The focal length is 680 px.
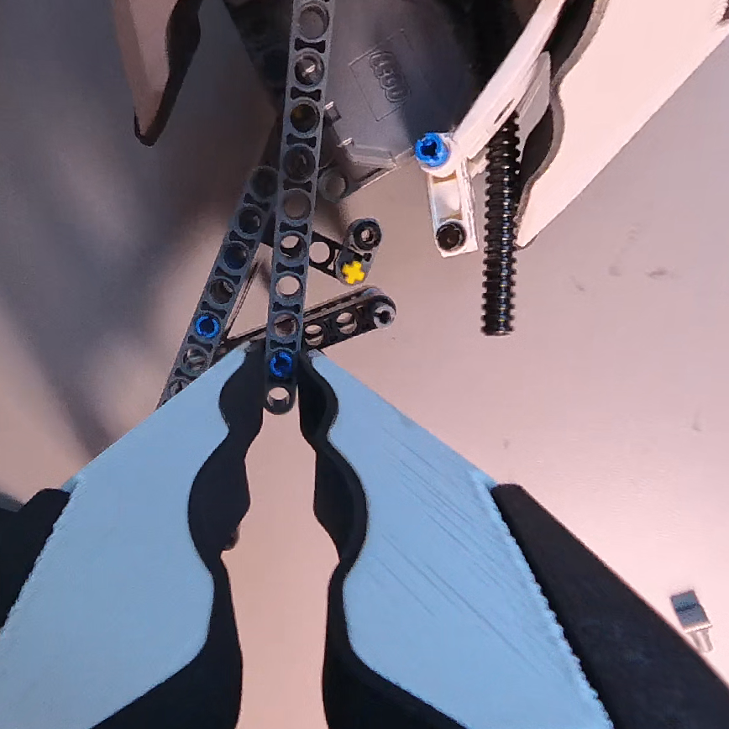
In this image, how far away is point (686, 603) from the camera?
0.22 meters

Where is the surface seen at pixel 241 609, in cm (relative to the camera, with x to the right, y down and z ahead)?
(-4.6, 9.0, 23.4)

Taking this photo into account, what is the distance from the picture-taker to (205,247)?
198mm

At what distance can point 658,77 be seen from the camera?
0.418 feet

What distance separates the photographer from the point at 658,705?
0.07 m

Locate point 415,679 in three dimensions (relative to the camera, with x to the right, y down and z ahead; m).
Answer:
(0.005, 0.033, 0.068)

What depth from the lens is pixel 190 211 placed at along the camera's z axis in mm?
196

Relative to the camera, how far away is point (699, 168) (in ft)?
0.60

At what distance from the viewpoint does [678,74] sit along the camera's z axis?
12.7 centimetres

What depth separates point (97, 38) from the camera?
184 millimetres

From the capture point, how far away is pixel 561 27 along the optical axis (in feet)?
0.44
